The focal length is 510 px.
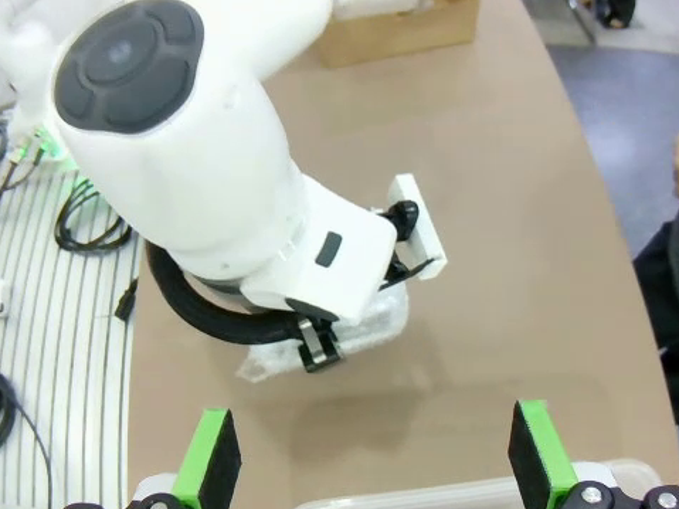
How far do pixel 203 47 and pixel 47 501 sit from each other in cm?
68.9

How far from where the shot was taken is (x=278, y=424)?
1.655 feet

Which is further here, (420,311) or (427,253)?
(420,311)

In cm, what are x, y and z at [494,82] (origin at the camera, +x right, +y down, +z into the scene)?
(22.5, -25.5, 71.3)

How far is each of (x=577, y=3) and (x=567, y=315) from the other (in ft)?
7.678

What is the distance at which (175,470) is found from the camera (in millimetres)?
486

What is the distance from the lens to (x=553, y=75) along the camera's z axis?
0.716 m

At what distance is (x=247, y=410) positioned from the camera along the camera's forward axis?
513 millimetres

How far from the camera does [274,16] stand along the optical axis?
205 millimetres

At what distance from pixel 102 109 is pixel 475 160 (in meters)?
0.539

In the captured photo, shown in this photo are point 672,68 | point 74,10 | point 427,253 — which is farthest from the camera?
point 672,68

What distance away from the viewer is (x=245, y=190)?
230 millimetres

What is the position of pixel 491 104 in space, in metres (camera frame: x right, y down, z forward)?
(0.212, -0.214, 0.691)

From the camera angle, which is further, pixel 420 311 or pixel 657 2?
pixel 657 2

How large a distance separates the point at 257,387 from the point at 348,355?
0.101 m

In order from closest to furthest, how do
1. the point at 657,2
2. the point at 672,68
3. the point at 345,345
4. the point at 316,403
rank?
the point at 345,345, the point at 316,403, the point at 672,68, the point at 657,2

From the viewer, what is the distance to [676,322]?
69.9 centimetres

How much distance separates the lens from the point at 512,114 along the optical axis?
68.0cm

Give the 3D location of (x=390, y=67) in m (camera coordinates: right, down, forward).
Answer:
(0.074, -0.281, 0.739)

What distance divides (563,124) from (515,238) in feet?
0.707

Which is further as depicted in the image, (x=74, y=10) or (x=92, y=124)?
(x=74, y=10)

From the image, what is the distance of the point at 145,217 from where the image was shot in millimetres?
225

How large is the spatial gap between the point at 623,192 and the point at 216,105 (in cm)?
181.0
